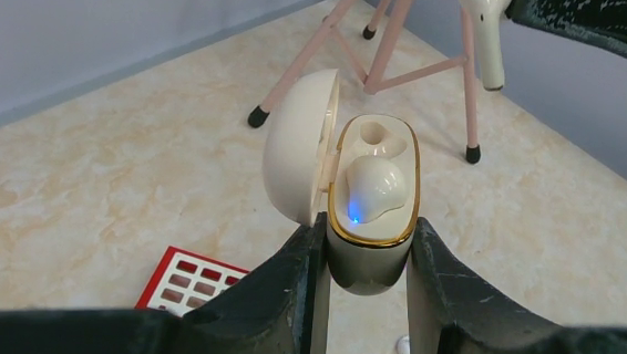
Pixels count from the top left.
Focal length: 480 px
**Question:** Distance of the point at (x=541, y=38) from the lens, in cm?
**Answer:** 72.6 cm

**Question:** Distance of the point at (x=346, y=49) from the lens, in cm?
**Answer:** 65.6 cm

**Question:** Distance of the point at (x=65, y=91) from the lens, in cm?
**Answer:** 58.5 cm

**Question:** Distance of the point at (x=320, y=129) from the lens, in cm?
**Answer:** 11.6 cm

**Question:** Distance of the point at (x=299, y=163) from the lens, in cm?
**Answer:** 11.4 cm

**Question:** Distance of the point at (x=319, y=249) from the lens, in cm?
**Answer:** 11.9 cm

